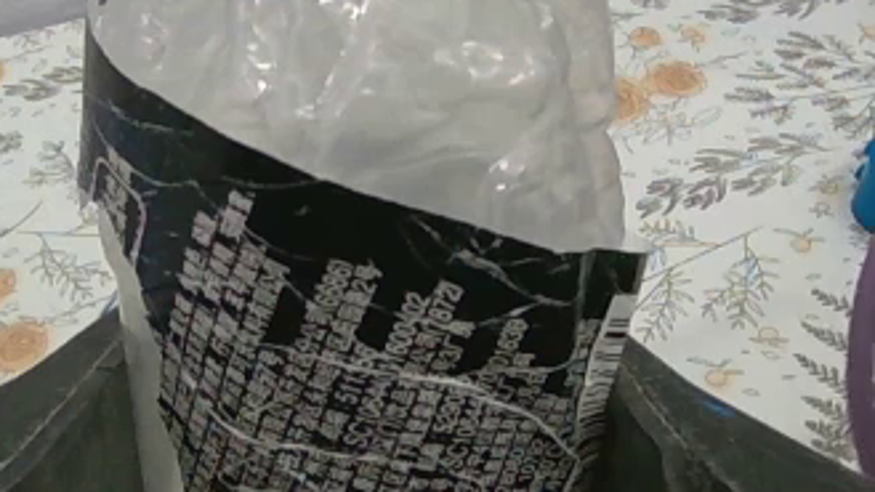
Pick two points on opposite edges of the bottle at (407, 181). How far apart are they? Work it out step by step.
Physical span ≈ 5.2 cm
Edges: (101, 212), (614, 161)
Apparent span = √((614 - 101)² + (212 - 161)²) = 516 px
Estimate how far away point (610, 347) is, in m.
0.105
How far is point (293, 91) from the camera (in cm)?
9.1
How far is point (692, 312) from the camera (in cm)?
45.4
